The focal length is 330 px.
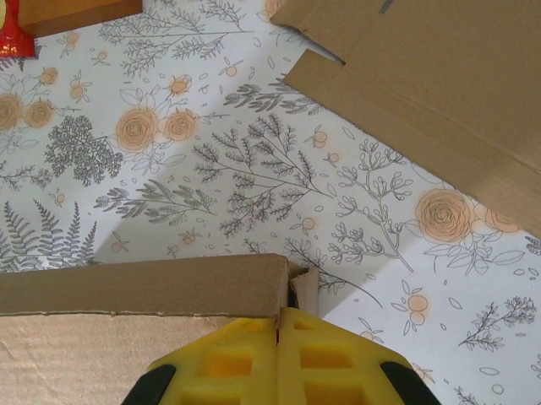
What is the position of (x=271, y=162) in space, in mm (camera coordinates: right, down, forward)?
(-1, -32, 264)

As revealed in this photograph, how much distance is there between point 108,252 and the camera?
27.4 cm

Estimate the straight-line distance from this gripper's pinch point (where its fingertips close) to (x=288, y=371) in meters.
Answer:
0.032

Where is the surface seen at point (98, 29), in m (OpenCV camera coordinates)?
(-0.171, -0.170, 0.319)

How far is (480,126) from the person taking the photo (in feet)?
0.774

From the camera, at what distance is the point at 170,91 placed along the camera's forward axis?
0.292 metres

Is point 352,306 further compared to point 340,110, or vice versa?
point 340,110

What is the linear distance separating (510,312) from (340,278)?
0.372 feet

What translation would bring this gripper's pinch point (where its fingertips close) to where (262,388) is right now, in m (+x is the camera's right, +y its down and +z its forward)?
(-0.003, -0.003, -0.036)

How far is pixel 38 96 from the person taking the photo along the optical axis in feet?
1.037

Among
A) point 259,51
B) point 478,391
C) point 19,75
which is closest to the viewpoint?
point 478,391

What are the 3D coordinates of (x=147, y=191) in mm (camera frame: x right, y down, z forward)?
(-106, -9, 278)

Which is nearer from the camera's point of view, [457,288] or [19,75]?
[457,288]

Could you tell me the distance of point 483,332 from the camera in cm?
21.8

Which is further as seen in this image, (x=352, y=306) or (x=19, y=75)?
(x=19, y=75)

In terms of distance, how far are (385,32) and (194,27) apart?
168 mm

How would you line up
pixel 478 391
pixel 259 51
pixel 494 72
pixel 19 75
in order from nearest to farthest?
pixel 478 391, pixel 494 72, pixel 259 51, pixel 19 75

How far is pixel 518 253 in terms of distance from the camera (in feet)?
0.731

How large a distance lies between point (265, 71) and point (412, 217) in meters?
0.168

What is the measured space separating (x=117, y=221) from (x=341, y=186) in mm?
187

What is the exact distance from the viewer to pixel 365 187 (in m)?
0.248

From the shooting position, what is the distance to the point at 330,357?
0.072 m

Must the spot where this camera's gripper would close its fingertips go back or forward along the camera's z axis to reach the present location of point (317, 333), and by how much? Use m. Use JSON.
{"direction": "back", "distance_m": 0.018}

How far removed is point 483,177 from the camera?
23.2 cm

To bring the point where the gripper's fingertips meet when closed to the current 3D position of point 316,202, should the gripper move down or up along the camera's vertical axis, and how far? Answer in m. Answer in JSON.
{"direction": "up", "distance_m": 0.035}

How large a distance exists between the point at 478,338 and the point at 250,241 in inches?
6.70

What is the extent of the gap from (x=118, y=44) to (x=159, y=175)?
0.142 metres
